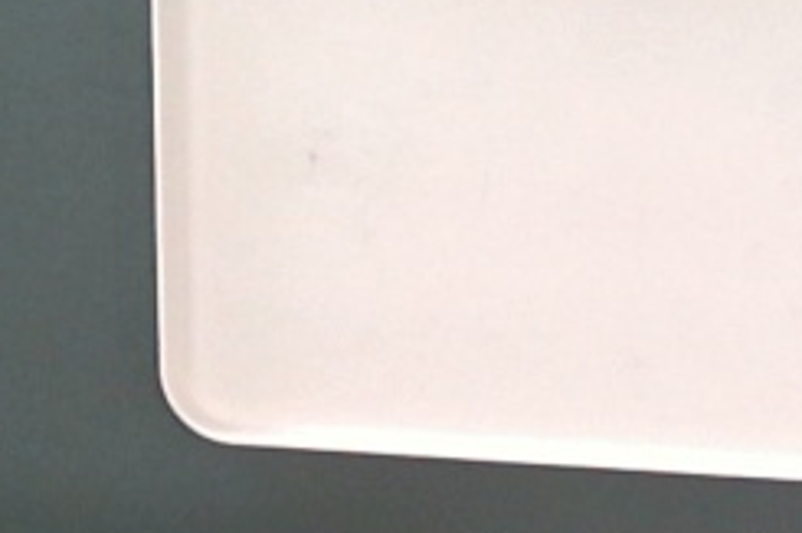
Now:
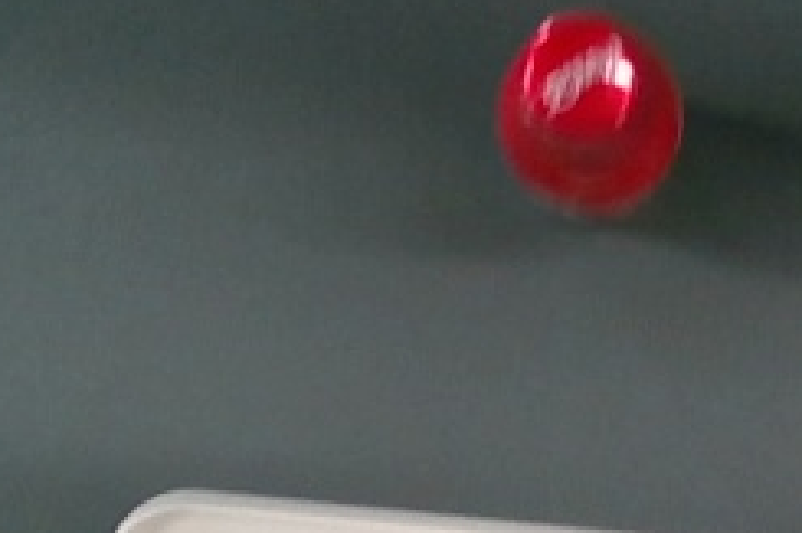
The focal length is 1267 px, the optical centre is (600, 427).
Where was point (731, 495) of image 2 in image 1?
out of view
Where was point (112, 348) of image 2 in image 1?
out of view
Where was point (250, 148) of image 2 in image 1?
out of view
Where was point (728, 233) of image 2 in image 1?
out of view
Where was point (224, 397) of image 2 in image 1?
out of view
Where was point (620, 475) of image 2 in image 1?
out of view
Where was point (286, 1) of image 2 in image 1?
out of view
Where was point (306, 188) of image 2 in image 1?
out of view
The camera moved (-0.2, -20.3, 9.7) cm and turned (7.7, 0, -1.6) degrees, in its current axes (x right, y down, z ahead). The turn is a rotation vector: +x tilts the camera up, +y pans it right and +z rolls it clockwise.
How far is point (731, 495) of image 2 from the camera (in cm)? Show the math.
Same point in image 1: out of view, so can't triangulate
Estimated depth ~ 47.3 cm
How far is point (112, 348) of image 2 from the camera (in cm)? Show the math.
Same point in image 1: out of view, so can't triangulate
Estimated depth ~ 47.0 cm
